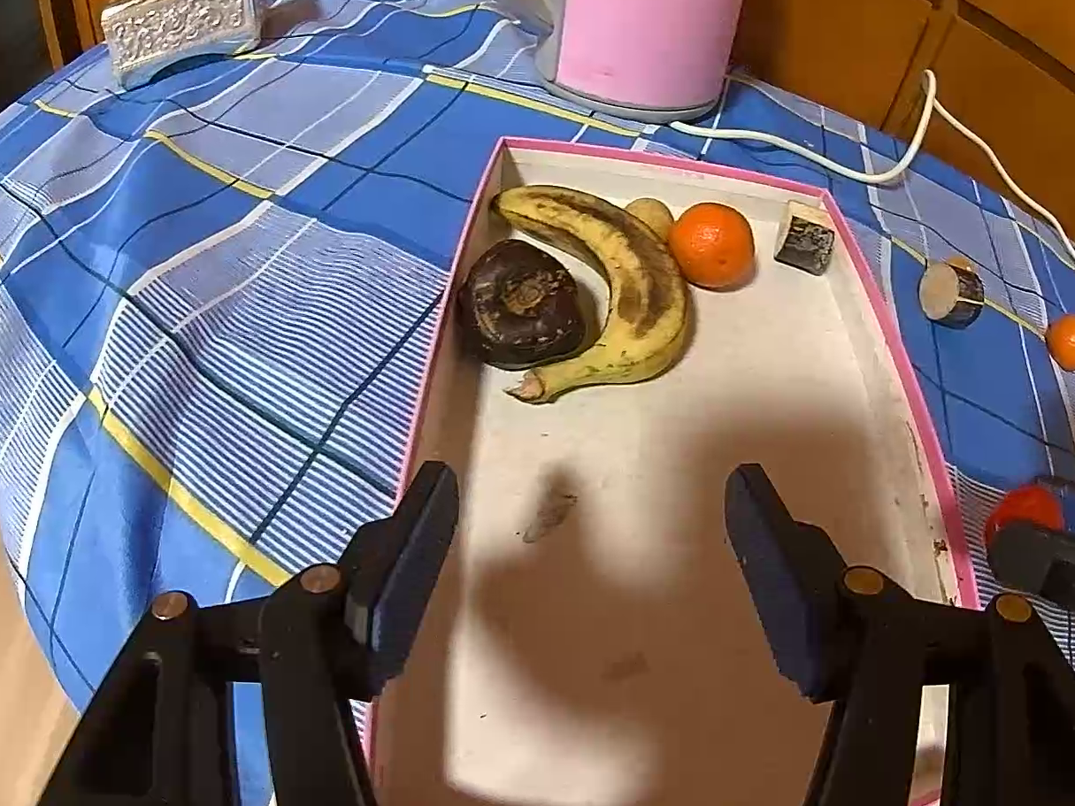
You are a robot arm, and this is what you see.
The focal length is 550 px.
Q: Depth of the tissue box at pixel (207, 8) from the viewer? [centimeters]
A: 34.7 cm.
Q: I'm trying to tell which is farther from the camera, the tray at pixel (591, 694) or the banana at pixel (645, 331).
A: The banana.
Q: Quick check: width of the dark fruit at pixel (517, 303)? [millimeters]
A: 45 mm.
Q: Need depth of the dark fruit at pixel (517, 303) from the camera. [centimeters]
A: 19.9 cm.
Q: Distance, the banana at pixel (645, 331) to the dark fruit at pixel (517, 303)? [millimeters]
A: 49 mm.
